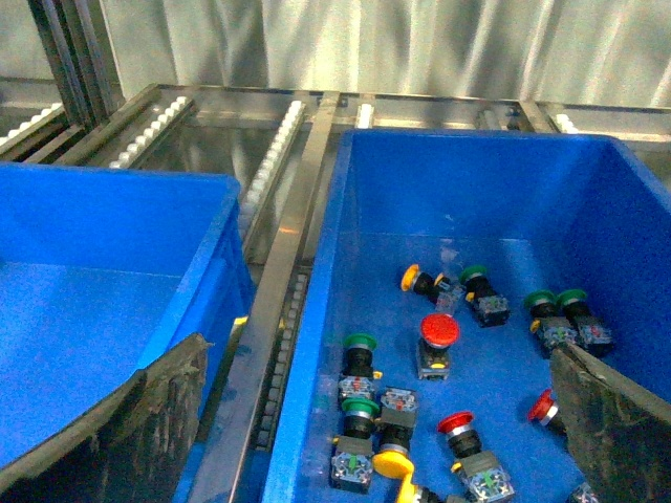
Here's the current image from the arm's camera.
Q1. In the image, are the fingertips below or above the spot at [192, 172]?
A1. Below.

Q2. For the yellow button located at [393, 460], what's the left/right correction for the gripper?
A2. Right by 4.2cm.

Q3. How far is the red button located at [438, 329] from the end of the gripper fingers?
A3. 36.6cm.

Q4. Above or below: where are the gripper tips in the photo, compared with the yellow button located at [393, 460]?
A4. Above.

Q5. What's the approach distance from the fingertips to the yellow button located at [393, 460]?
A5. 14.9cm.

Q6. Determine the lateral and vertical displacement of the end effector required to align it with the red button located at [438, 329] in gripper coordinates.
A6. Right by 10.3cm, then down by 22.2cm.

